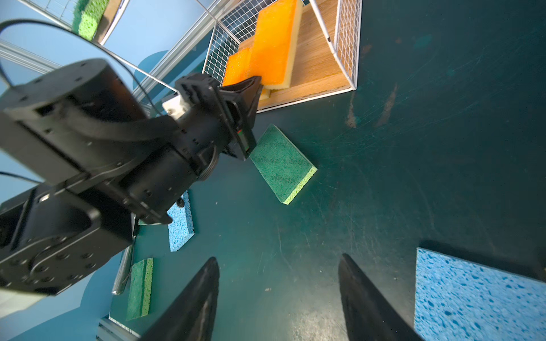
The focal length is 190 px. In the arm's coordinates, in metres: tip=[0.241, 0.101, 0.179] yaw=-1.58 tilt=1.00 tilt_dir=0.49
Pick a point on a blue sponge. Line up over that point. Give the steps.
Blue sponge: at (472, 295)
Where the gripper would land: (362, 252)
Error right in the image ~ 0.084 m
Error up in the image ~ -0.027 m
Image right, in the arm's axes = (cos(yaw), sin(yaw)) = (cos(-1.58), sin(-1.58)) = (-0.009, -1.000)
Image up, in the arm's axes = (-sin(yaw), cos(yaw)) = (1.000, -0.009)
Move = error right * image right + error up * image up = 0.084 * (-0.009, -1.000) + (-0.027) * (1.000, -0.009) = (-0.028, -0.084) m
Goal = tip + move = (0.241, 0.101) + (-0.028, -0.084) = (0.213, 0.017) m
Distance to move = sqrt((-0.028)**2 + (-0.084)**2) = 0.089 m
Already lined up (within 0.02 m)? 0.089 >= 0.02, so no
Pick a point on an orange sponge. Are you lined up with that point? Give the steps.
Orange sponge: at (275, 43)
Where the gripper would land: (362, 252)
Error right in the image ~ -0.052 m
Error up in the image ~ 0.249 m
Image right, in the arm's axes = (cos(yaw), sin(yaw)) = (cos(-1.58), sin(-1.58)) = (-0.009, -1.000)
Image up, in the arm's axes = (-sin(yaw), cos(yaw)) = (1.000, -0.009)
Move = error right * image right + error up * image up = -0.052 * (-0.009, -1.000) + 0.249 * (1.000, -0.009) = (0.249, 0.050) m
Goal = tip + move = (0.241, 0.101) + (0.249, 0.050) = (0.490, 0.151) m
Distance to move = sqrt(0.249**2 + 0.050**2) = 0.254 m
Lined up (within 0.02 m)? 0.254 >= 0.02, so no
